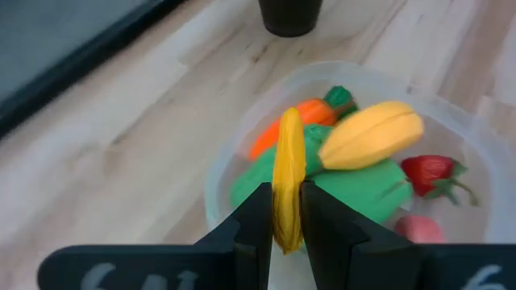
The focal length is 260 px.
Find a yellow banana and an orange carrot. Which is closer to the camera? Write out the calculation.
Yellow banana: at (372, 134), depth ≈ 14.3 cm
Orange carrot: at (319, 111), depth ≈ 19.0 cm
Depths: 14.3 < 19.0
Answer: yellow banana
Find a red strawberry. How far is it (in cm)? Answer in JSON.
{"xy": [430, 171], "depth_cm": 17.4}
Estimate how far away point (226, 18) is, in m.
0.324
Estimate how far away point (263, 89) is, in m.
0.263
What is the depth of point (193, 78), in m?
0.277
